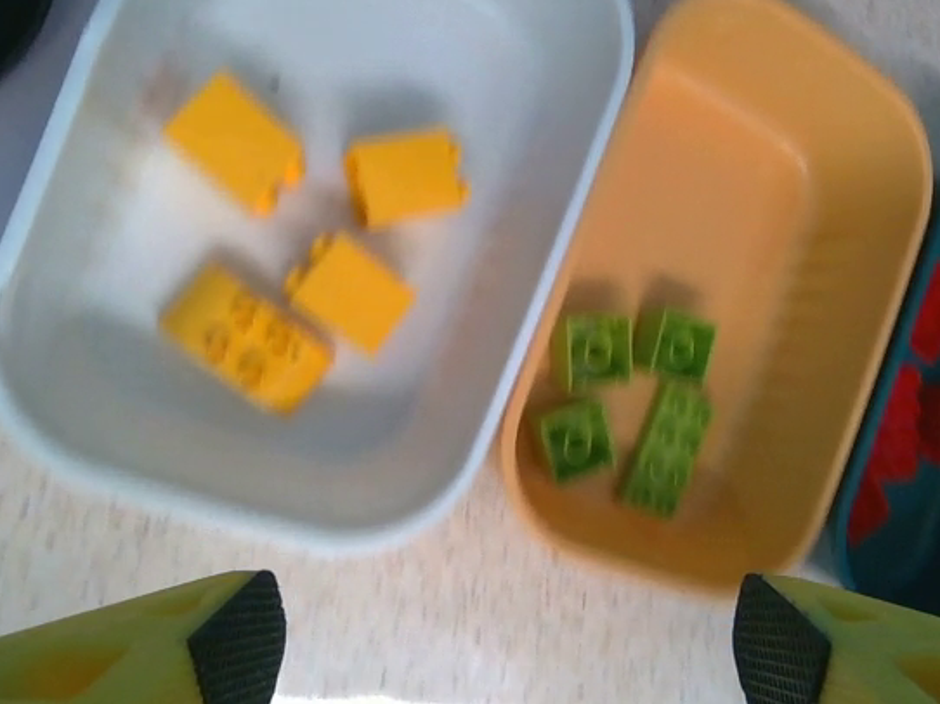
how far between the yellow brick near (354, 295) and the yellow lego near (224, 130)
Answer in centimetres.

7.3 cm

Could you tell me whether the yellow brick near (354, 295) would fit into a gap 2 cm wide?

no

